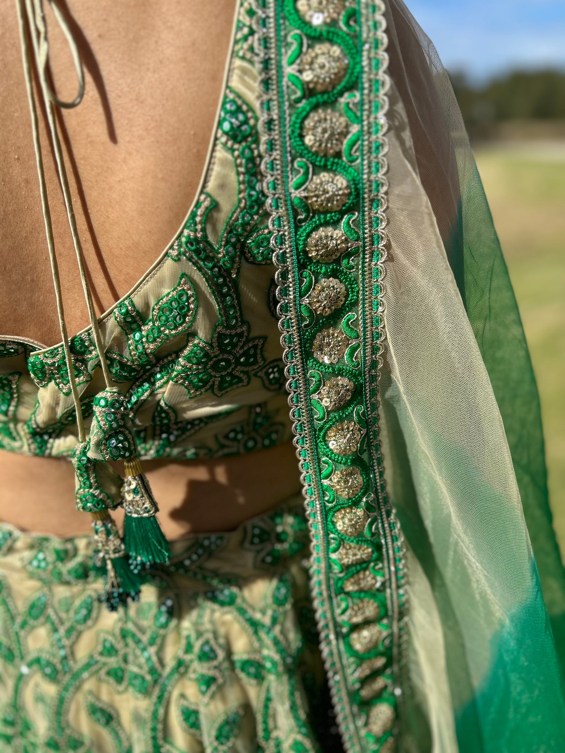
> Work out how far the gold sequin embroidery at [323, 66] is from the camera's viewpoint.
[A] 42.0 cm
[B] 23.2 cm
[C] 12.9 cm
A
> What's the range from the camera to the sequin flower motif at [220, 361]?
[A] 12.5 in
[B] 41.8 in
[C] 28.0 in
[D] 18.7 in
D
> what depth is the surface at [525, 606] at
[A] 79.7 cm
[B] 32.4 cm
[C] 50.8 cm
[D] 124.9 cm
C
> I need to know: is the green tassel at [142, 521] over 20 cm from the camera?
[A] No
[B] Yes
B
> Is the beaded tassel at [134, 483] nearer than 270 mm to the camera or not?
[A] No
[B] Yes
A
